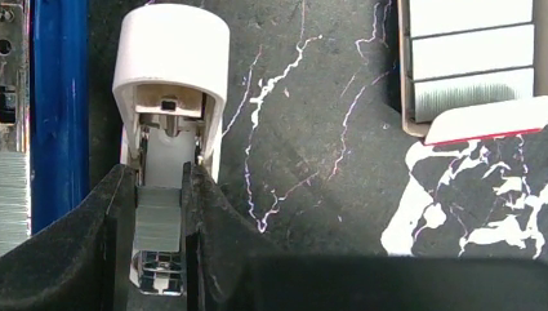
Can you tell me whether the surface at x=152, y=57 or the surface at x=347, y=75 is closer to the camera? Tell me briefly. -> The surface at x=152, y=57, I think.
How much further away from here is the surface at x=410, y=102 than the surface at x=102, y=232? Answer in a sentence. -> It's 0.074 meters farther away.
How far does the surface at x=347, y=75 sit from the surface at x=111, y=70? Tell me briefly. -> 0.072 meters
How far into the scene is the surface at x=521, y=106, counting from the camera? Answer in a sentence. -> The depth is 0.163 meters.
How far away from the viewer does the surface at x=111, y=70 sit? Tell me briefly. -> Looks like 0.164 meters.
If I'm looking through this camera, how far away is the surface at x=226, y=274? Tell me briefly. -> Approximately 0.078 meters.
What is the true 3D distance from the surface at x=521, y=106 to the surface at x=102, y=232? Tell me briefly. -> 0.119 meters
